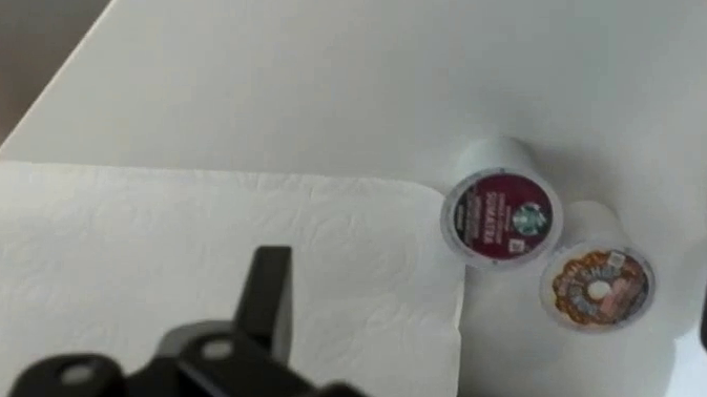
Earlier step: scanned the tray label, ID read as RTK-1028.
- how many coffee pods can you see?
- There are two coffee pods.
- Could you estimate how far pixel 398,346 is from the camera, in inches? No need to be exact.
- 16 inches
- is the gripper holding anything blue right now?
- No, nothing blue.
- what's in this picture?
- Two coffee pods lie on a white surface beside a white paper towel, with part of a black gripper at the bottom edge.
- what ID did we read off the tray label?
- RTK-1028
